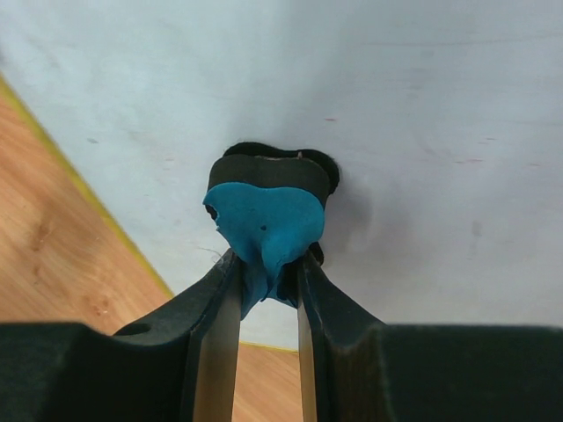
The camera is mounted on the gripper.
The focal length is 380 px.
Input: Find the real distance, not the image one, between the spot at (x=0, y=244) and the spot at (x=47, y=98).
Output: roughly 30.4 cm
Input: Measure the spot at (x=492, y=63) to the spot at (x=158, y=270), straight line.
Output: roughly 17.8 cm
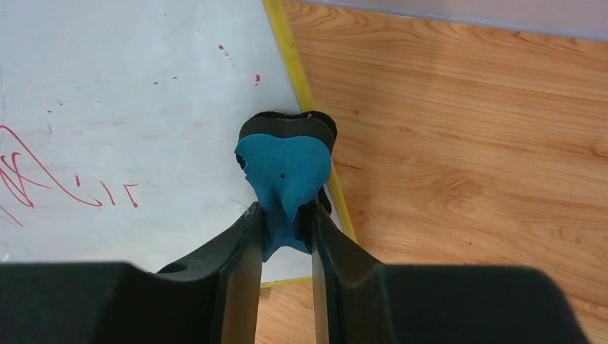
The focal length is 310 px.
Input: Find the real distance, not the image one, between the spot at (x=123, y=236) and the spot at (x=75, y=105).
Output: roughly 9.7 cm
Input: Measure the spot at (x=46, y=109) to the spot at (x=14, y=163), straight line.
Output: roughly 4.3 cm
